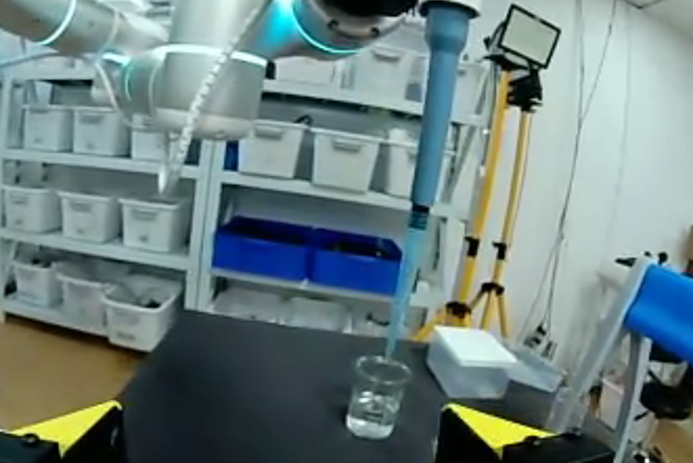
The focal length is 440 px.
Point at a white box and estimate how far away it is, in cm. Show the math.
Position in the image: (269, 151)
Edges: (239, 144), (297, 151)
Apparent size = sqrt((297 - 239)**2 + (151 - 144)**2) = 58 px
Physical size ~ 24.5 cm
Distance = focal length * physical size / apparent size = 440 * 24.5 / 58 = 185.9 cm
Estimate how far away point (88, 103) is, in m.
2.31
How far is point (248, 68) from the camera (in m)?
0.39
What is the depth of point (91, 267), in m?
2.29
